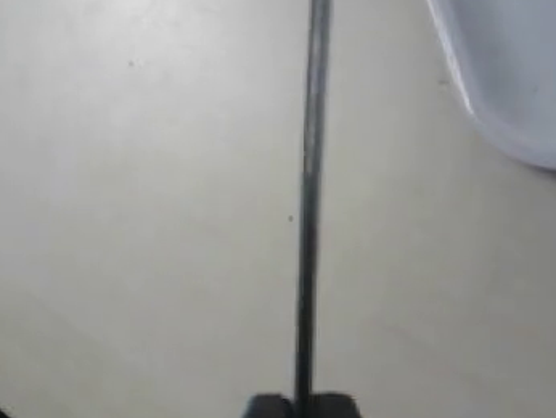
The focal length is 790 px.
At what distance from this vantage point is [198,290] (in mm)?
258

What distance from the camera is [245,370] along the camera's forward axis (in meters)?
0.245

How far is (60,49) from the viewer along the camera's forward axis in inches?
11.93

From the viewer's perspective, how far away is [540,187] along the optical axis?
0.205m

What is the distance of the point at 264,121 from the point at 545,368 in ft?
0.371

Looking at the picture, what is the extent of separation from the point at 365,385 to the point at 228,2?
132 millimetres

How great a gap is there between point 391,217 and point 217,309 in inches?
2.58

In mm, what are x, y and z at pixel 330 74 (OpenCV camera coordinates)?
(16, -41, 242)

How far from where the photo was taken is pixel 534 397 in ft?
0.654

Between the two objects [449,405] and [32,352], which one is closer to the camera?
[449,405]

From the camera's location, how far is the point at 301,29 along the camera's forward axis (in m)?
0.249

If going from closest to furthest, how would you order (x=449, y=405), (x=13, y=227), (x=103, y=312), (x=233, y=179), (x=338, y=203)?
(x=449, y=405), (x=338, y=203), (x=233, y=179), (x=103, y=312), (x=13, y=227)

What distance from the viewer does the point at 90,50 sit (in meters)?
0.295

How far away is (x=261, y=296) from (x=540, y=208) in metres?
0.089

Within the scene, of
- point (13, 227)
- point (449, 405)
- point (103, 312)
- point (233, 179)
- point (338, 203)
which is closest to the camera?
point (449, 405)

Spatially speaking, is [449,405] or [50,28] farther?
[50,28]

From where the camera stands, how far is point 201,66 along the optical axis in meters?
0.268

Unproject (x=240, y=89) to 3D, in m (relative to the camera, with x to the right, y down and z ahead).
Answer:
(-0.012, -0.039, 0.259)

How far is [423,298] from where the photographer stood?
0.715ft

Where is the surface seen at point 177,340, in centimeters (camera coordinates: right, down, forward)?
(-3.3, 4.3, 26.0)

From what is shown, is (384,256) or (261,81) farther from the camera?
(261,81)

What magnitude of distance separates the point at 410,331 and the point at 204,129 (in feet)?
0.319

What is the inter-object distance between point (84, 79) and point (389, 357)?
0.506 feet
